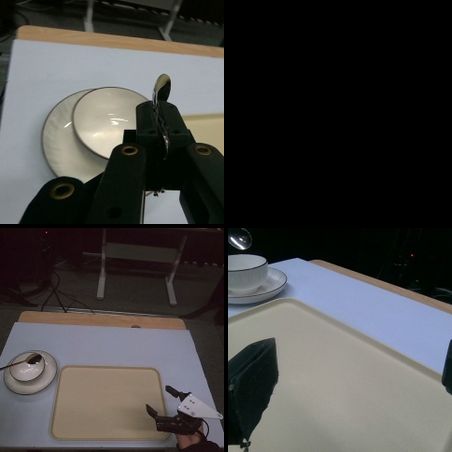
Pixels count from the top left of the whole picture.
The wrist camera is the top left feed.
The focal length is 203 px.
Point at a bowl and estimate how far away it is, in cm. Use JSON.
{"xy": [107, 120], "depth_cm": 28.8}
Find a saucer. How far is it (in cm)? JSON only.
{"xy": [60, 144], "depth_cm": 26.9}
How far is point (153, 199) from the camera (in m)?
0.263
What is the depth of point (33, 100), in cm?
31.7
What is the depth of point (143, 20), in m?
2.039
